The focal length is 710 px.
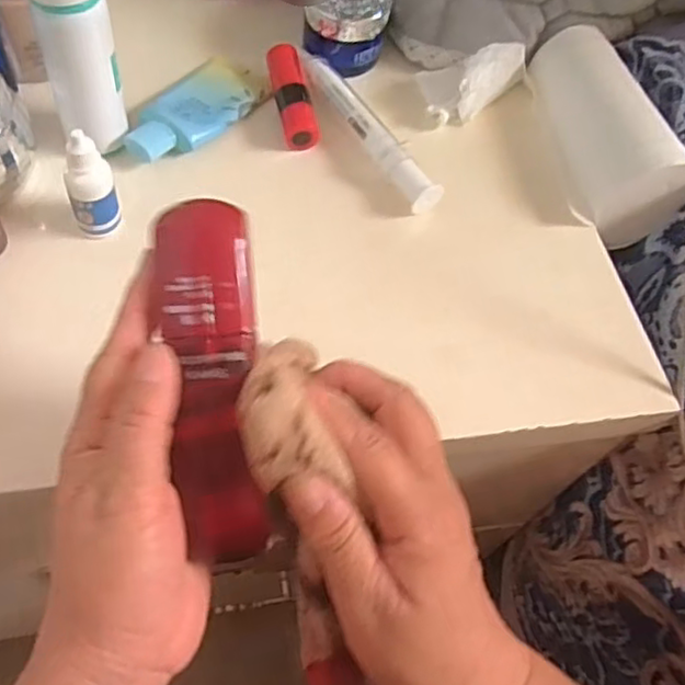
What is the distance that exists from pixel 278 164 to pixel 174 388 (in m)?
0.232

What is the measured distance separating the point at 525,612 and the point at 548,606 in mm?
30

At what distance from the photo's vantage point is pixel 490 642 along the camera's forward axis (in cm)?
27.5

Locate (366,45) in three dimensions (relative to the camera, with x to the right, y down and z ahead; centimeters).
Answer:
(1.6, -20.0, 47.3)

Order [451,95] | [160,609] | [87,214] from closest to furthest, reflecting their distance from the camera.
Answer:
[160,609] < [87,214] < [451,95]

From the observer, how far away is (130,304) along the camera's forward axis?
0.852 ft

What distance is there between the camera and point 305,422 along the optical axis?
25.0 centimetres

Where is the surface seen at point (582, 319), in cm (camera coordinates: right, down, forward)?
(13.3, -1.4, 40.9)

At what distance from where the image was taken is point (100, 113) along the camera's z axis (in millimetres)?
402

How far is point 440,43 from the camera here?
0.479m

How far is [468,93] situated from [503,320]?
6.13 inches

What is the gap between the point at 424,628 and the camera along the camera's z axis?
0.257 metres

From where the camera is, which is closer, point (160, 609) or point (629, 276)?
point (160, 609)

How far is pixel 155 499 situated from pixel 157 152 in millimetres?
249

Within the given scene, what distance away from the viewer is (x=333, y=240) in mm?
428

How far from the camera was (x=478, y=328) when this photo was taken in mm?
400

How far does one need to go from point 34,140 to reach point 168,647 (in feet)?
0.986

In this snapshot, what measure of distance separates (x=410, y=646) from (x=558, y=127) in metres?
0.336

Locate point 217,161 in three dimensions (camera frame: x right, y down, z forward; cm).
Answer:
(-7.9, -11.4, 44.0)

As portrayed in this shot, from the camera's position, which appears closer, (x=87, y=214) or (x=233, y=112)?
(x=87, y=214)

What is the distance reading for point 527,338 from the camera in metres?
0.399

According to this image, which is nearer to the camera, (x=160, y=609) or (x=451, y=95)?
(x=160, y=609)

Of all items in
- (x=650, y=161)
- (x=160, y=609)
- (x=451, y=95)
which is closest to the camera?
(x=160, y=609)
